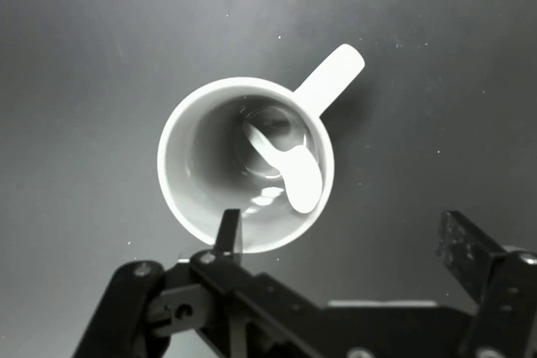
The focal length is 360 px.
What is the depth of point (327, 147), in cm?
16.8
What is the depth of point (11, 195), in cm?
33.5
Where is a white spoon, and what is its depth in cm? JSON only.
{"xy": [294, 163], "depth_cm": 18.7}
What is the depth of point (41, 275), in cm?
34.9
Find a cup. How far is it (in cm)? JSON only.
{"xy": [217, 177], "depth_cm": 24.4}
